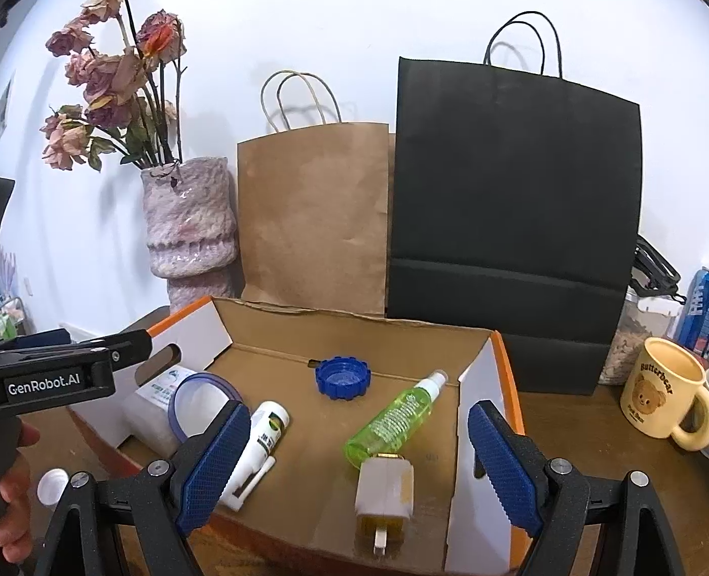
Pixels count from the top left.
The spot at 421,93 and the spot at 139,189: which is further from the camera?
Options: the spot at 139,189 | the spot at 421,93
the spot at 139,189
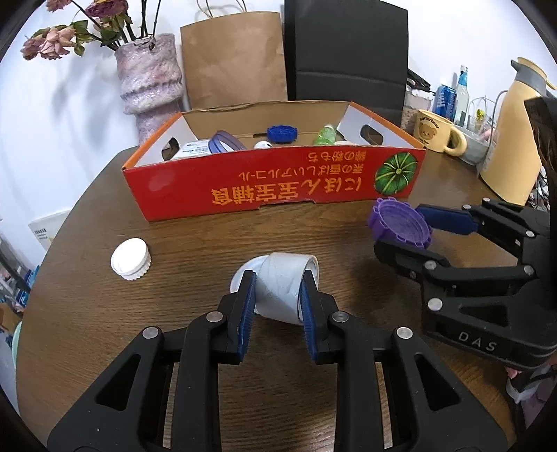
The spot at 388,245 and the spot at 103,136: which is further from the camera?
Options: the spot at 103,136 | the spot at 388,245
the spot at 103,136
